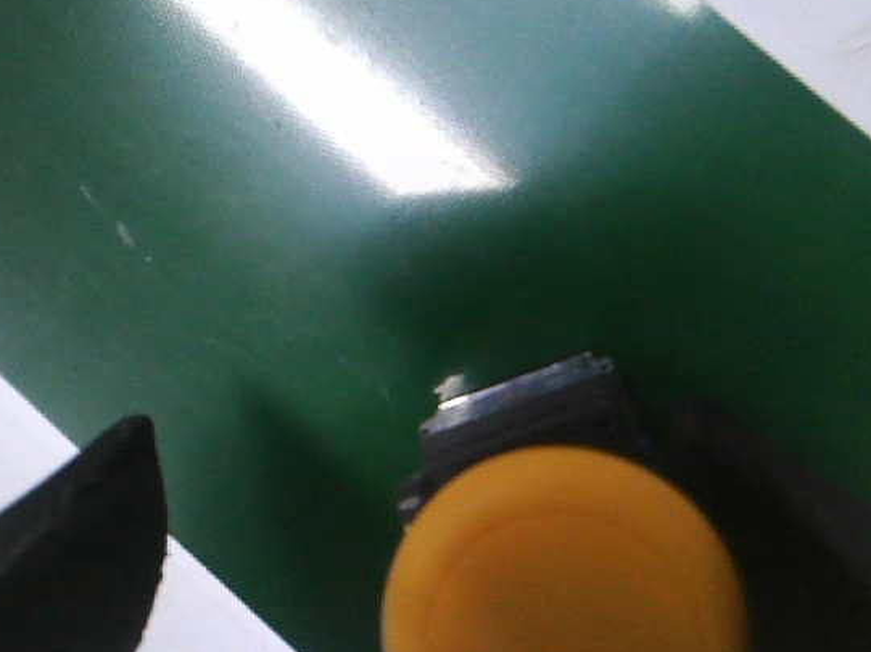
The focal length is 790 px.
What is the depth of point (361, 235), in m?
0.16
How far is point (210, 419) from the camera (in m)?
0.16
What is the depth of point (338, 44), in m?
0.16
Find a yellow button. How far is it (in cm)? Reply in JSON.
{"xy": [557, 552], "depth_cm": 8.3}
